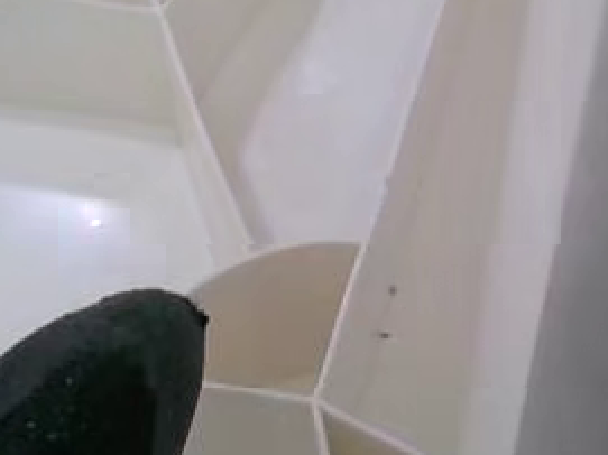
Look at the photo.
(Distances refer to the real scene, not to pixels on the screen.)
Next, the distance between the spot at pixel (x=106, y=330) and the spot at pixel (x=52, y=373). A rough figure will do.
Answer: Around 1 centimeter, point to point.
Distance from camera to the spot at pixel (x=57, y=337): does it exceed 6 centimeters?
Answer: Yes.
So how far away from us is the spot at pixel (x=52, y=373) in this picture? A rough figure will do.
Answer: The spot at pixel (x=52, y=373) sits about 8 centimeters away.
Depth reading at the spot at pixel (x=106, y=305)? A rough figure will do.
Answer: Around 9 centimeters.
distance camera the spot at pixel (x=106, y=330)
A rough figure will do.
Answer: I'd say 9 centimeters.
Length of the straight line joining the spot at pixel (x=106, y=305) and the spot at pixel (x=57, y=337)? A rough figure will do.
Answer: My estimate is 1 centimeter.
